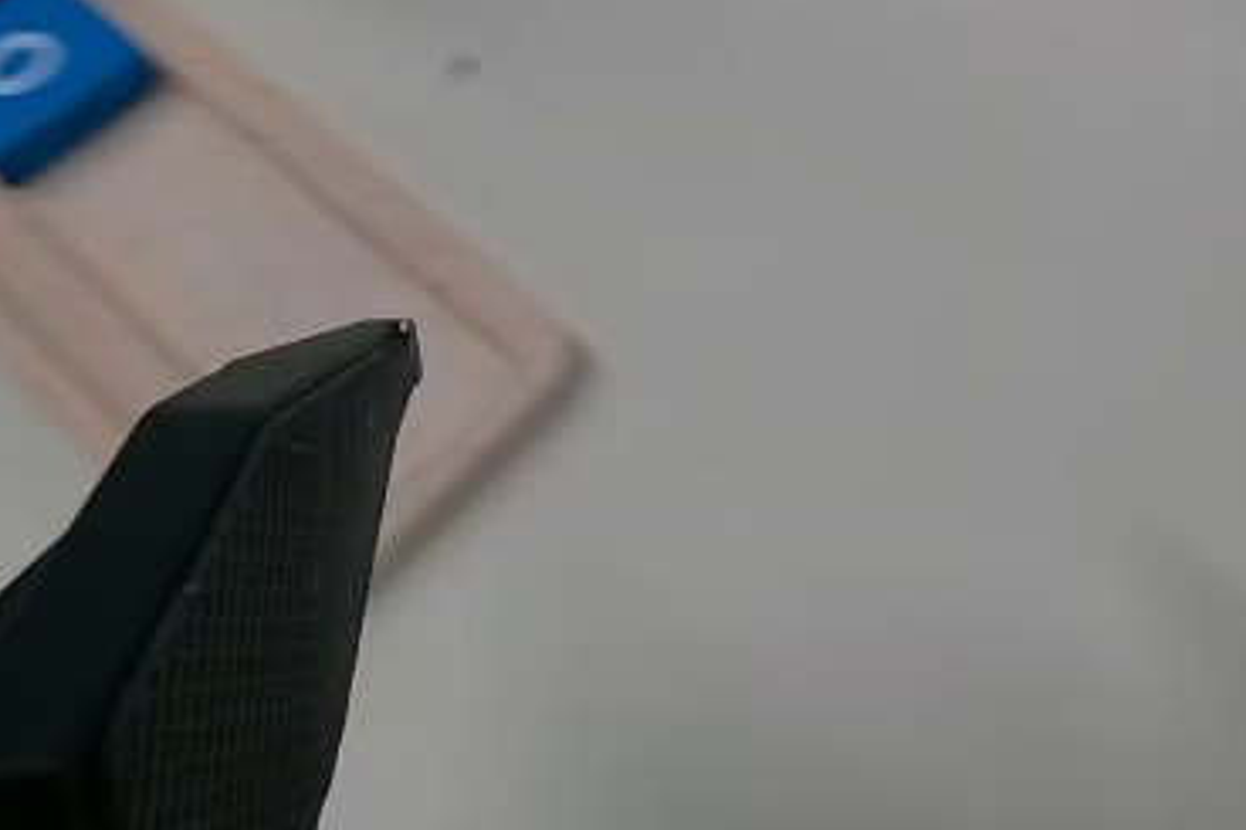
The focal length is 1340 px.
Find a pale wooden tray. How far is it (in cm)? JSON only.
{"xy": [215, 228], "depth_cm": 20.4}
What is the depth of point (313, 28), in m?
0.228
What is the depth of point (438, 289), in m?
0.199
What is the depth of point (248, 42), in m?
0.225
